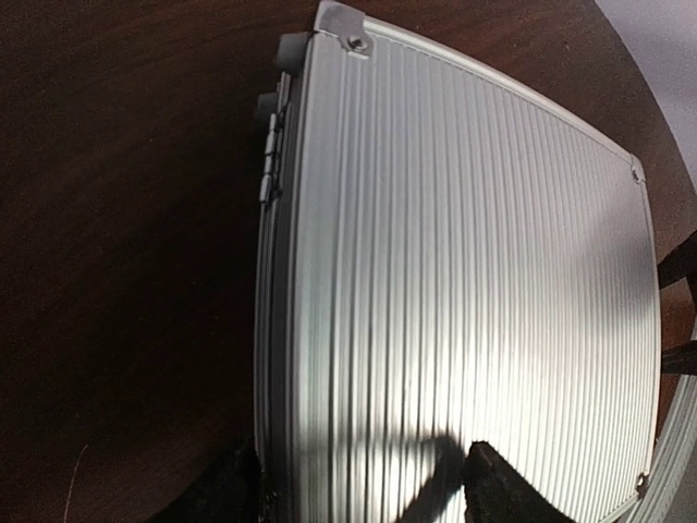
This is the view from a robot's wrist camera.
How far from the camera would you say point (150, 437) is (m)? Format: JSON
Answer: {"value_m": 0.113}
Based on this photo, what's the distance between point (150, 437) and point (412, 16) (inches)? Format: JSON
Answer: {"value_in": 10.3}
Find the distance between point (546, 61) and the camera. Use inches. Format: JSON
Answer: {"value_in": 9.8}
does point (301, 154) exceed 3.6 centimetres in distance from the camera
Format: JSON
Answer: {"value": true}
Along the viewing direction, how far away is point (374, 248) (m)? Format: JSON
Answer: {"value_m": 0.088}
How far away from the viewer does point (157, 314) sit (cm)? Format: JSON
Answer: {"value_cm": 12.1}
